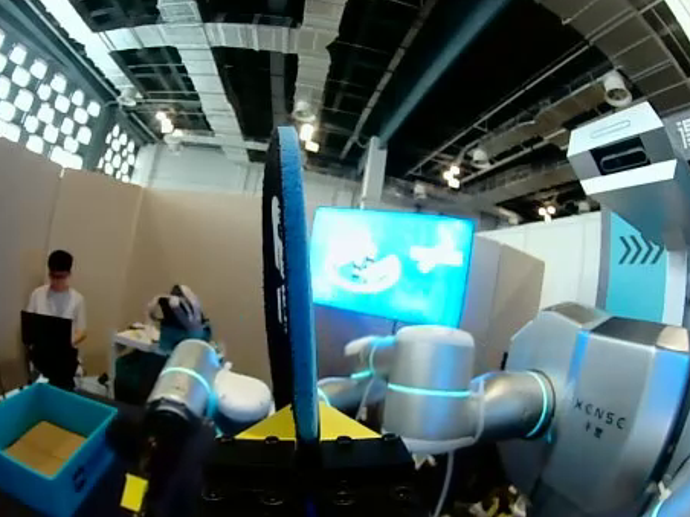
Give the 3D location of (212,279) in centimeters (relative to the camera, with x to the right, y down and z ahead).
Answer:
(-104.7, 16.3, 241.7)

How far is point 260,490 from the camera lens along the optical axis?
64mm

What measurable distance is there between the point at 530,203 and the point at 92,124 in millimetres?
9709

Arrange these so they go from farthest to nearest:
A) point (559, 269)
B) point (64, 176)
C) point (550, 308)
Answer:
point (559, 269) > point (64, 176) > point (550, 308)

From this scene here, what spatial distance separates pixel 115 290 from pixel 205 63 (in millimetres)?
3789

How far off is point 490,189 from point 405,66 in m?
3.407

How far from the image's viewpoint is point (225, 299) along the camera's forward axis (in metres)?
2.407

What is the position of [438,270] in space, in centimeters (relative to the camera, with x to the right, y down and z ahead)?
(53.4, 6.4, 178.2)

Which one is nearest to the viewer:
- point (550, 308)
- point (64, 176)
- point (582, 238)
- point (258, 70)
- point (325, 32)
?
point (550, 308)

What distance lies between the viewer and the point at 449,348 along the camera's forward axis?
0.397 metres

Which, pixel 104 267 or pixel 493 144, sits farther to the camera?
pixel 493 144

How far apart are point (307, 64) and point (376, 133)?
236.7 cm

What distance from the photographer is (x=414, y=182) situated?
7.341m

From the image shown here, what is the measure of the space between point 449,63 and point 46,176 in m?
4.416

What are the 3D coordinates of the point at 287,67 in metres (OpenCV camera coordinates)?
(-0.887, -3.288, 4.783)

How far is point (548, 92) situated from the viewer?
388.9 centimetres

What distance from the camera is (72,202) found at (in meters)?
1.841

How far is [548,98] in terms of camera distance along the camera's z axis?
3978 mm

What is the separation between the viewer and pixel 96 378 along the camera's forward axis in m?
1.993

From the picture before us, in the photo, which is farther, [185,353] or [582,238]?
[582,238]

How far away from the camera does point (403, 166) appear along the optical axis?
683.9cm

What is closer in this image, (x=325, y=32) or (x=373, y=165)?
(x=325, y=32)

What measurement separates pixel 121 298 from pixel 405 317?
2.320m
